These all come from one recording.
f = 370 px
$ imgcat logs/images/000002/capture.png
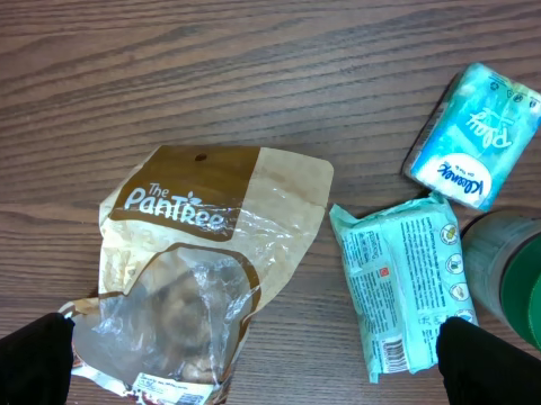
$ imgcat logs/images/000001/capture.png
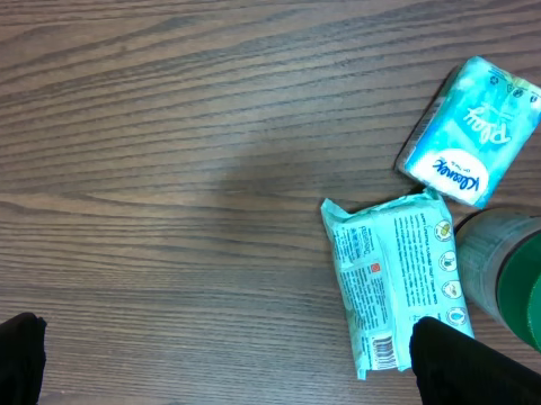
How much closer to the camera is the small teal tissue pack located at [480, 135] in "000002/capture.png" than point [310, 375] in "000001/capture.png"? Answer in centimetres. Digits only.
5.7

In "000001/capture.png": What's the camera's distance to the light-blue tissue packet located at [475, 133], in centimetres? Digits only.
21.8

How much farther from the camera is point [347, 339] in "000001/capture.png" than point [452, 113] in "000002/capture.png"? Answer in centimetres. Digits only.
5.1

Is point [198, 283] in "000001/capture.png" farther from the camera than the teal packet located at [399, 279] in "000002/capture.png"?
Yep

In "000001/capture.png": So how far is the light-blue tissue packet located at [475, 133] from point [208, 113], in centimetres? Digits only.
16.3

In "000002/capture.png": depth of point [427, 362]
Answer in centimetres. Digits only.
24.2

